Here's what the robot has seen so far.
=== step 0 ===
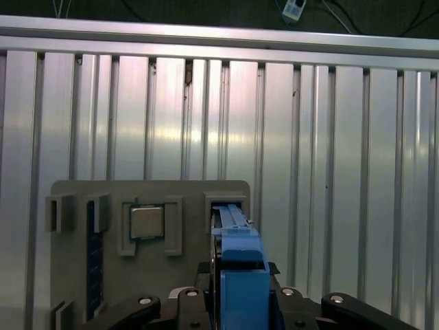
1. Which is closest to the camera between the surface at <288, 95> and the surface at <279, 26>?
The surface at <288, 95>
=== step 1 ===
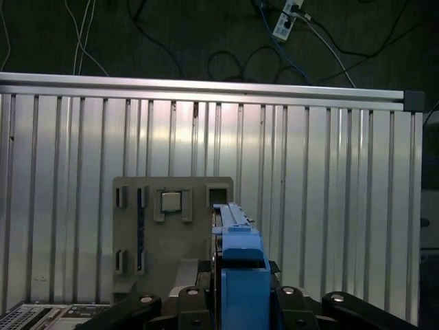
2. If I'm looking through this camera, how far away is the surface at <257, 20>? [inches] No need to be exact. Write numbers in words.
Fifty-three inches
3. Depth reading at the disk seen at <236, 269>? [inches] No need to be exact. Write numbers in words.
Five inches
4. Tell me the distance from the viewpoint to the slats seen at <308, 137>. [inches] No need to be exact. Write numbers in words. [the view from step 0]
Twelve inches
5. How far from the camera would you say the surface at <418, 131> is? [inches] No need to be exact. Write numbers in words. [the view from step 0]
Twelve inches
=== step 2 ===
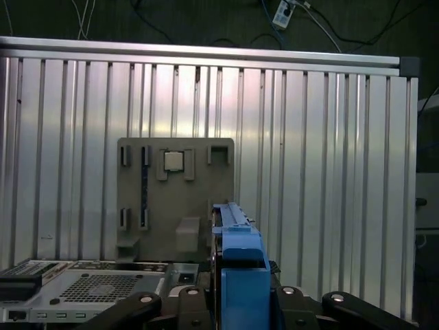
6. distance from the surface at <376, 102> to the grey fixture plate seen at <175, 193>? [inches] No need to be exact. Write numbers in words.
Sixteen inches
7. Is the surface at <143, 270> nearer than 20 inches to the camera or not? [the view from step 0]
Yes
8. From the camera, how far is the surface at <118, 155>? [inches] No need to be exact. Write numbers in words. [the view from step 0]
Twelve inches
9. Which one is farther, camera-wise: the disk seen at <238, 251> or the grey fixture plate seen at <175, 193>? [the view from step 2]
The grey fixture plate
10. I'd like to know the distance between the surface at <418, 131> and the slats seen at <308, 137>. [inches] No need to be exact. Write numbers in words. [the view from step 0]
Five inches
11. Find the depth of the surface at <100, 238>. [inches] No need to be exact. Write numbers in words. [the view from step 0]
Eleven inches
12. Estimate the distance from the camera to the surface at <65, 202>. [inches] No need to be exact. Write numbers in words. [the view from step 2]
Nineteen inches
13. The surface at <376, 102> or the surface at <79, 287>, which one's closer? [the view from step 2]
The surface at <79, 287>
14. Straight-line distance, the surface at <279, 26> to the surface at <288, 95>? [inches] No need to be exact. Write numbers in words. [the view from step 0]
Forty-one inches
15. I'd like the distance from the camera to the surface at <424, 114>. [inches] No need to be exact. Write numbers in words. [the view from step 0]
Twelve inches
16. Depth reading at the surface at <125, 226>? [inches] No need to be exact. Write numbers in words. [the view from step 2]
Eighteen inches
